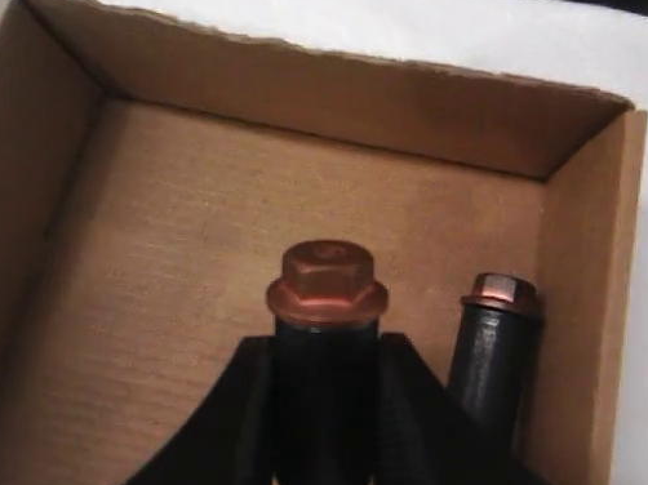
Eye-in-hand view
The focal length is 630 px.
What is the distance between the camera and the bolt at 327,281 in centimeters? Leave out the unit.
10.3
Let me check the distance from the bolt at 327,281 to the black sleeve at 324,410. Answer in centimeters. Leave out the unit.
2.2
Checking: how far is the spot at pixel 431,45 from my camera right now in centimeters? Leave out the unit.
23.1
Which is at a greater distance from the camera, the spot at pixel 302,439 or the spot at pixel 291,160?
spot at pixel 291,160
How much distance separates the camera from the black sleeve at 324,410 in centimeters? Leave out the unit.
10.7
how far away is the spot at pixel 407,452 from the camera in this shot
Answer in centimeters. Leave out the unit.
8.8
